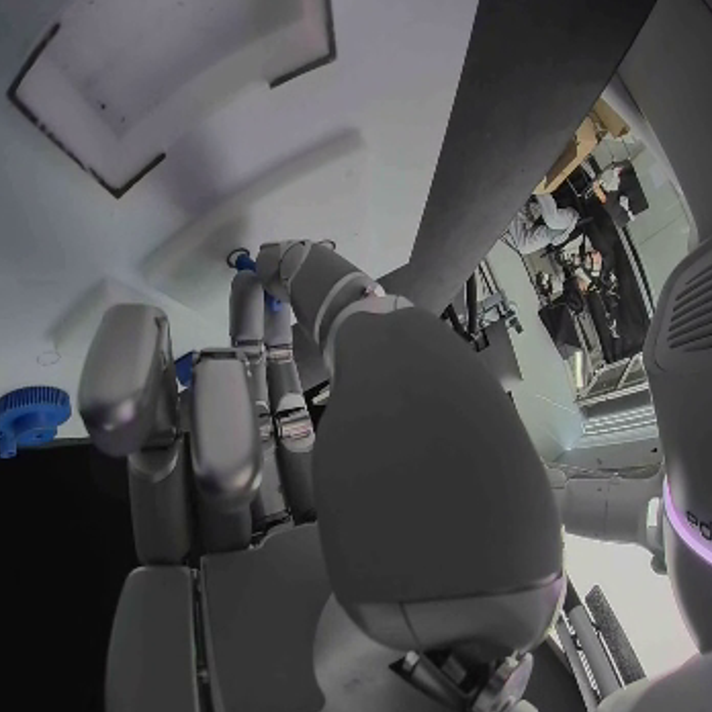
**Question:** Is the gap between the camera and the point at 181,226 smaller than 18 centimetres?
A. Yes B. No
**Answer:** A

**Question:** Which is farther from the spot the photo was taken from, the point at 436,250 or the point at 483,127?
A. the point at 483,127 B. the point at 436,250
**Answer:** B

**Question:** Does the point at 453,70 or the point at 189,309 sit farther from the camera?
A. the point at 189,309 B. the point at 453,70
**Answer:** A

**Question:** Determine whether the point at 416,78 is positioned farther from the camera than the point at 389,142.
A. No B. Yes
**Answer:** A

